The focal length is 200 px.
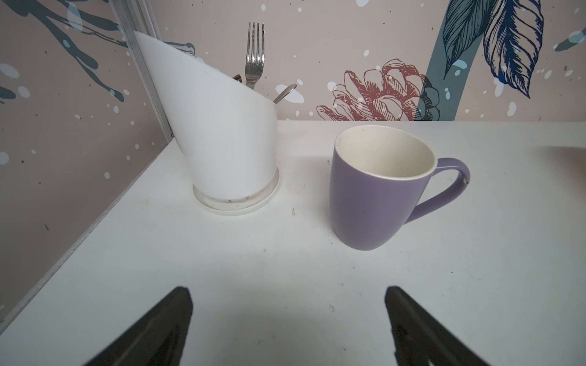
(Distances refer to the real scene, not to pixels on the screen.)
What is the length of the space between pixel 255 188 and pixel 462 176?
0.197m

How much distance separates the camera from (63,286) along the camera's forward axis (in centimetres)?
19.6

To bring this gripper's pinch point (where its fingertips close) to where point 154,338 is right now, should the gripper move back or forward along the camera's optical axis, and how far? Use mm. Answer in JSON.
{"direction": "back", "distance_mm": 23}

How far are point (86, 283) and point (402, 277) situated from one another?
1.001 feet

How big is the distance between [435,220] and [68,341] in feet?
1.216

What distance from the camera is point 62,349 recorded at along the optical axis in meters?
0.161

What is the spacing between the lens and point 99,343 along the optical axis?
6.42 inches

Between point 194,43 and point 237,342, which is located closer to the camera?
point 237,342

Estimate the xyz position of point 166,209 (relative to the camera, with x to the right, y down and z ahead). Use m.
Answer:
(-0.159, 0.037, 0.265)

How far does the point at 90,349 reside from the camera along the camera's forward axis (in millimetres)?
160

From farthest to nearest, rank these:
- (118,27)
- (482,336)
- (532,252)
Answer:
(118,27)
(532,252)
(482,336)

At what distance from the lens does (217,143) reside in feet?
0.588

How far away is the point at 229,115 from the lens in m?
0.166

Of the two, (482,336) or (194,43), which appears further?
(194,43)

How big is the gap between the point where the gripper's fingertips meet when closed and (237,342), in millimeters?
105

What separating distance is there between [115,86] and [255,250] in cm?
35.1

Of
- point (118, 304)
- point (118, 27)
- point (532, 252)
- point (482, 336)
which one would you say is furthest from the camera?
point (118, 27)

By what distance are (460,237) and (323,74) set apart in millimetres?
338

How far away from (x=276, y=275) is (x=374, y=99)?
1.275ft

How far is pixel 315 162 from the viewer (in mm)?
338

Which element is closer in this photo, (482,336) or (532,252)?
(482,336)

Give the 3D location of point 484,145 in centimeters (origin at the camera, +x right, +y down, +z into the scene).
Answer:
(35.3, -5.7, 37.2)

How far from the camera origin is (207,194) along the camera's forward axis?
9.33 inches

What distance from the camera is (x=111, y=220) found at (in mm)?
254

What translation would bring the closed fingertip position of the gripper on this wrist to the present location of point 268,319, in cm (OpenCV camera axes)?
(-1.8, 6.1, 7.8)

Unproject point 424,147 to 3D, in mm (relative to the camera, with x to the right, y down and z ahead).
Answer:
(115, -26, 176)

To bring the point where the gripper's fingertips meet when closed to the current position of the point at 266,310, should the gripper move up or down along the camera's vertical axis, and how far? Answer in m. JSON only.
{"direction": "down", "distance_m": 0.056}
